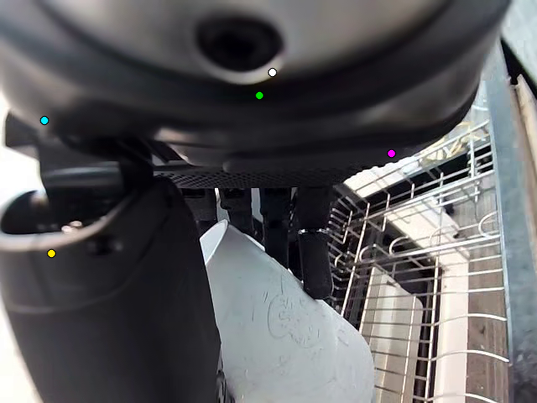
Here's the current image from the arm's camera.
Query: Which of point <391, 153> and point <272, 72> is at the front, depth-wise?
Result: Point <272, 72>.
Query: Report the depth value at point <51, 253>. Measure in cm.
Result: ~4.7 cm.
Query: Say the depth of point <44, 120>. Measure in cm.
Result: ~5.2 cm.
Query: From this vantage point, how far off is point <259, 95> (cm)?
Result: ~4.9 cm.
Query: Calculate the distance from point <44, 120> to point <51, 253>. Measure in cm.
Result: ~2.7 cm.
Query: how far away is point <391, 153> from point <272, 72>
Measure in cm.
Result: ~4.1 cm.
